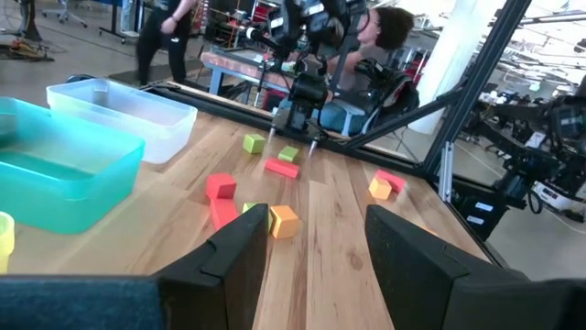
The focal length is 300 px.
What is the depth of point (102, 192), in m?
0.294
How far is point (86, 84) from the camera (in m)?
0.483
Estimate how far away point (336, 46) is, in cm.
57.6
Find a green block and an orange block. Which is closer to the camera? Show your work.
Green block: at (253, 138), depth ≈ 58.0 cm
Orange block: at (286, 219), depth ≈ 36.9 cm
Compare the depths: 36.9 < 58.0
Closer to the camera: orange block
